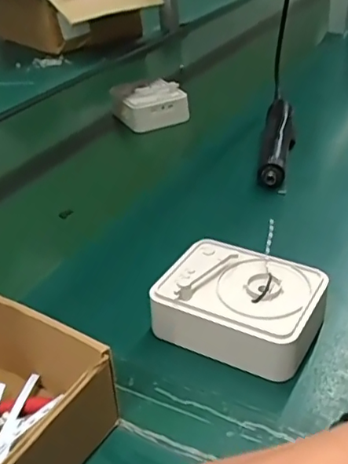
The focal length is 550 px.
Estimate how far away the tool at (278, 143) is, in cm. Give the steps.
Edges: (285, 99), (269, 189)
Real size across the view ≈ 12.1 cm
Size in the image = √((285 - 269)² + (189 - 99)²) = 91 px
Depth = focal length · real size / size in the image = 550 · 12.1 / 91 = 73.1 cm
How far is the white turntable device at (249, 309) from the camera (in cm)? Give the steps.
Edges: (159, 278), (316, 338)
Real size across the view ≈ 13.9 cm
Size in the image = √((316 - 159)² + (338 - 278)²) = 168 px
Depth = focal length · real size / size in the image = 550 · 13.9 / 168 = 45.5 cm
